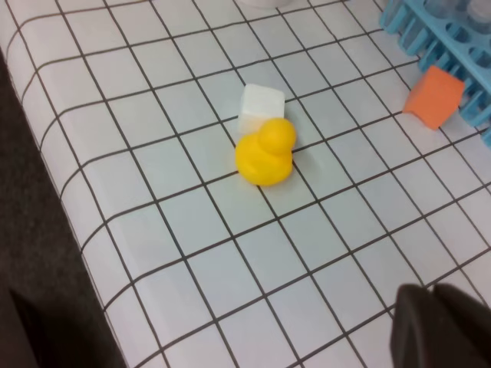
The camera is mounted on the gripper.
(1) Suppose the orange block @ 433,99 is rotated so it points at the yellow duck @ 263,151. Does it then point left or right in the camera's view?
A: left
B: right
Solution: A
(2) As a shutter curtain closes across the frame starting from the left, which is hidden last, the yellow duck @ 263,151 or the orange block @ 433,99?
A: the orange block
B: the yellow duck
Solution: A
